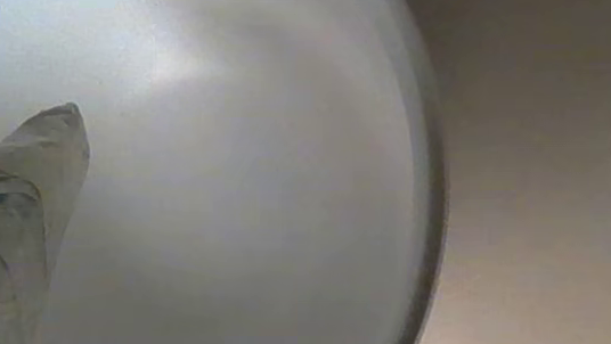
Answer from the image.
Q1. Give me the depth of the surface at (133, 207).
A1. Roughly 16.2 cm.

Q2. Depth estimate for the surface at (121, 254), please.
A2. Roughly 16.0 cm.

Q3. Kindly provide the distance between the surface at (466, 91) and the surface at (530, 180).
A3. Roughly 2.3 cm.

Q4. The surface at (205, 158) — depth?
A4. Roughly 16.1 cm.

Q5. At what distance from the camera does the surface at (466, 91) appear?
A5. Roughly 15.9 cm.

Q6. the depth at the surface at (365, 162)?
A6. Roughly 14.4 cm.

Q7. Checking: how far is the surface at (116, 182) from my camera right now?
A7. Roughly 16.3 cm.

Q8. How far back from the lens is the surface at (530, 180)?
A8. Roughly 15.4 cm.

